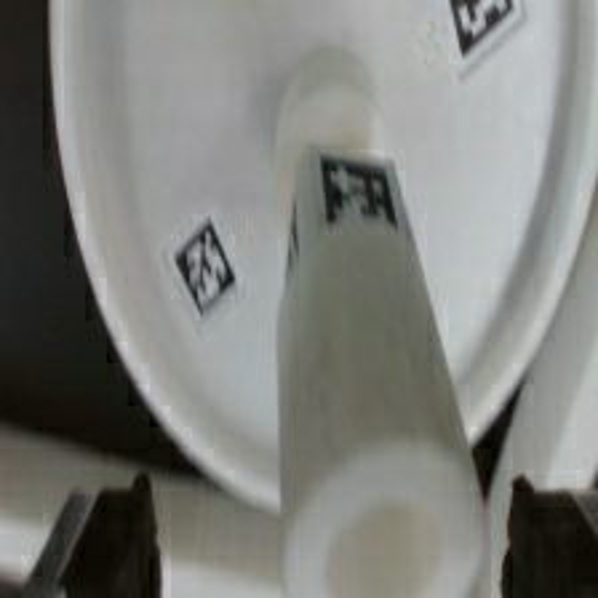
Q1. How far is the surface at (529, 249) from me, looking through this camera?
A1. 17 cm.

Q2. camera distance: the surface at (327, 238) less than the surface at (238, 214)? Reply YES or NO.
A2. YES.

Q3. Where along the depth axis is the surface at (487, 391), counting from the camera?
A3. 18 cm.

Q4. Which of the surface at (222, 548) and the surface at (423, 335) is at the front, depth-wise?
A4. The surface at (423, 335).

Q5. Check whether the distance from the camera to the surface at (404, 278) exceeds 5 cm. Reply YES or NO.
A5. YES.

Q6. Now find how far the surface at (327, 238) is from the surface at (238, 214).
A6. 8 cm.

